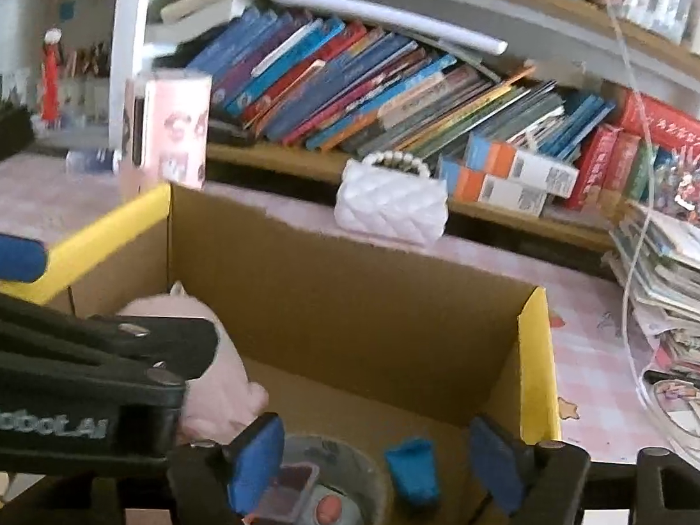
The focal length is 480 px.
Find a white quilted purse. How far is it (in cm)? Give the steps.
Position in the image: (392, 201)
Edge pixels: (340, 184), (447, 206)
Size in pixels = sqrt((447 - 340)^2 + (206 - 184)^2) = 109 px
Actual size ≈ 12.2 cm
Depth = focal length * actual size / size in pixels = 480 * 12.2 / 109 = 53.7 cm
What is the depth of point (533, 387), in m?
0.20
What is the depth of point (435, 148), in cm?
61.7
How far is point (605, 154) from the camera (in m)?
0.60
